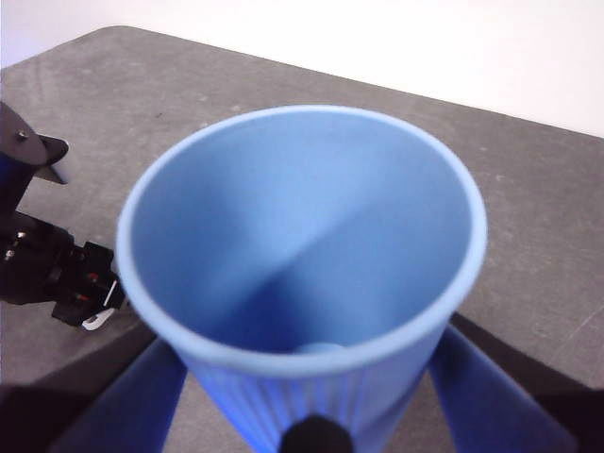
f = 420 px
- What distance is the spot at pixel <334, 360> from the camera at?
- It's roughly 61 millimetres from the lens.
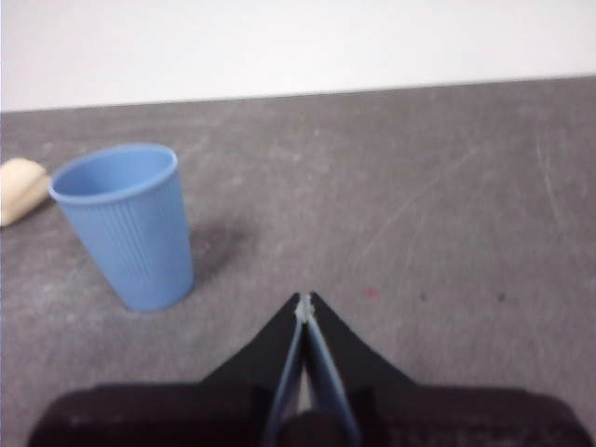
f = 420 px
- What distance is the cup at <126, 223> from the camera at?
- It's roughly 255 millimetres from the lens.
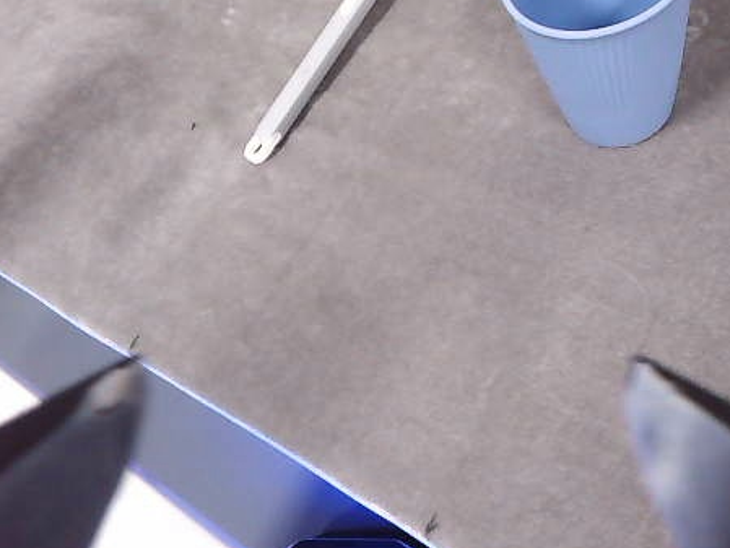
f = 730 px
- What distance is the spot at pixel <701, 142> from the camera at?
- It's roughly 366 millimetres from the lens.
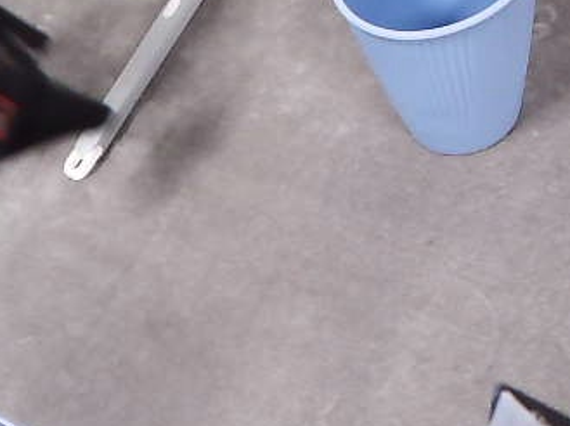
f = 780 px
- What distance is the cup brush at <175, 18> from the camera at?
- It's roughly 498 millimetres from the lens.
